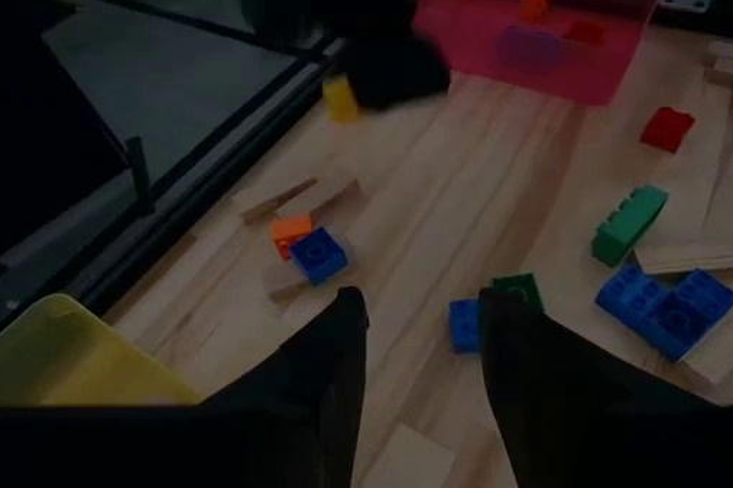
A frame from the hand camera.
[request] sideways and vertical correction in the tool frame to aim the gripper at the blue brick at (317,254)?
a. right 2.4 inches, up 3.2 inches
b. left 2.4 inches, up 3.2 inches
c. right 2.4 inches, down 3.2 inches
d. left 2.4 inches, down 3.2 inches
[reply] d
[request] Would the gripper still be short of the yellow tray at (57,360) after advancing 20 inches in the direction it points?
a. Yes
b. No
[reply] b
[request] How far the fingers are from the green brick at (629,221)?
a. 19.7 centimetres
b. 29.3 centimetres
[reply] b
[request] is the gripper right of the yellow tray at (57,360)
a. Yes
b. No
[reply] a
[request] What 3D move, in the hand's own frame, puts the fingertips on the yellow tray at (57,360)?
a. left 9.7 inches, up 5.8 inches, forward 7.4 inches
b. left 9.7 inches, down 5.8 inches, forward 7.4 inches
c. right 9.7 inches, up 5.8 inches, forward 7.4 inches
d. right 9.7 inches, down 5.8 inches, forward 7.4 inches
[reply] b
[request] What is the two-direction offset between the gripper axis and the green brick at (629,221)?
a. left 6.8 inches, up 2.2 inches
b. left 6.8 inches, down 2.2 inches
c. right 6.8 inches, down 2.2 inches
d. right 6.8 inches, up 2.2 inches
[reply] c
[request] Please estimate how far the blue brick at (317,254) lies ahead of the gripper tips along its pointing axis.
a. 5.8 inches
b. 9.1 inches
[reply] b
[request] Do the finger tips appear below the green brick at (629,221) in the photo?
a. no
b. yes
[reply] b
